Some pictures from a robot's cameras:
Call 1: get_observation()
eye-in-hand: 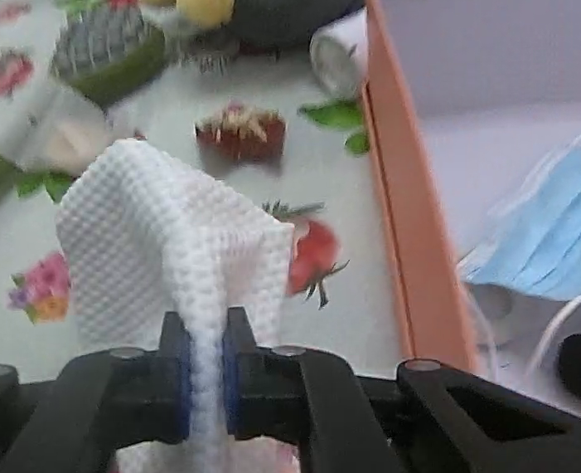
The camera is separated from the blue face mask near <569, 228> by 34 cm.
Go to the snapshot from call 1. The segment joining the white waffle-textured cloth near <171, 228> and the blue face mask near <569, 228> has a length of 27 cm.
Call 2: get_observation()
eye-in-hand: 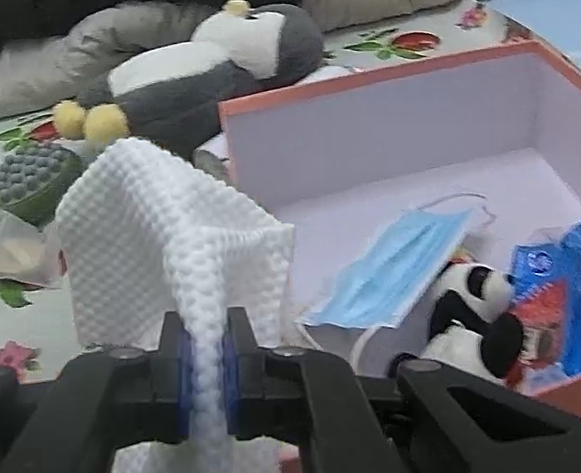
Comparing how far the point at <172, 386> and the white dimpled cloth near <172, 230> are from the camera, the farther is the white dimpled cloth near <172, 230>.
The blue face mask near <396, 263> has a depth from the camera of 47 cm.
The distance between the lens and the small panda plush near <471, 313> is 40 cm.
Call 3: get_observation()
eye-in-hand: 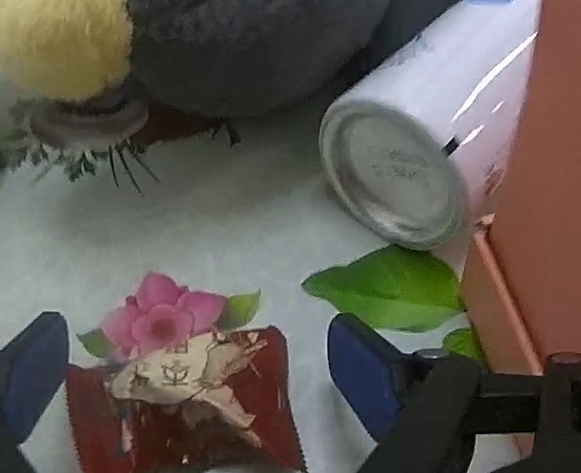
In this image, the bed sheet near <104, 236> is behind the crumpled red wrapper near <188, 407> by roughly 7 cm.
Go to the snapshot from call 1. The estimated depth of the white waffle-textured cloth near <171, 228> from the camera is 15 cm.
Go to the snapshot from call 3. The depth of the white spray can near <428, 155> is 18 cm.
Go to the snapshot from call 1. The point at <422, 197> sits 26 cm from the camera.
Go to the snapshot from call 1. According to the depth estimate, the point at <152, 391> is 10 cm from the camera.
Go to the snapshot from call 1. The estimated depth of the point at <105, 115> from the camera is 49 cm.
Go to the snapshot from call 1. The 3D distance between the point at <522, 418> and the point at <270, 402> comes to 4 cm.
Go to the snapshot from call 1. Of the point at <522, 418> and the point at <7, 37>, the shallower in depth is the point at <522, 418>.
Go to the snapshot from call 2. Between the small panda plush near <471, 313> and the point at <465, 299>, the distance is 1 cm.
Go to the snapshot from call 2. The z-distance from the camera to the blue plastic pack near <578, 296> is 39 cm.
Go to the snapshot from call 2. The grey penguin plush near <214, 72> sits 63 cm from the camera.
